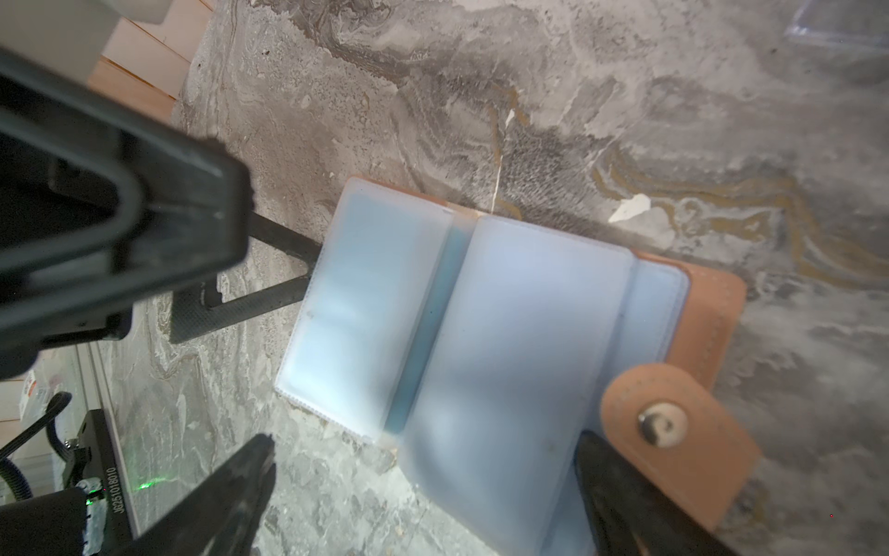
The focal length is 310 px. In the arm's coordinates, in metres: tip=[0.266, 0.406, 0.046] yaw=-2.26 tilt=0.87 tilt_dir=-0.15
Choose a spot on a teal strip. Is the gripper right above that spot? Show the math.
Teal strip: pixel (423, 327)
Going straight down, the gripper lands at: (443, 444)
Gap right in the picture ≈ -0.008 m
Gap up in the picture ≈ 0.036 m
Picture right, in the arm's axes = (cos(yaw), sin(yaw)) = (cos(-2.26), sin(-2.26)) = (-0.636, -0.772)
Picture up, in the arm's axes = (-sin(yaw), cos(yaw)) = (0.772, -0.636)
Move = gap right · picture right + gap up · picture up = -0.008 · (-0.636, -0.772) + 0.036 · (0.772, -0.636) = (0.033, -0.017) m
Goal = tip + move = (0.266, 0.406) + (0.033, -0.017) = (0.299, 0.389) m
Distance to move = √(0.033² + (-0.017)²) = 0.037 m
Lined up (within 0.02 m)? 0.037 ≥ 0.02, so no
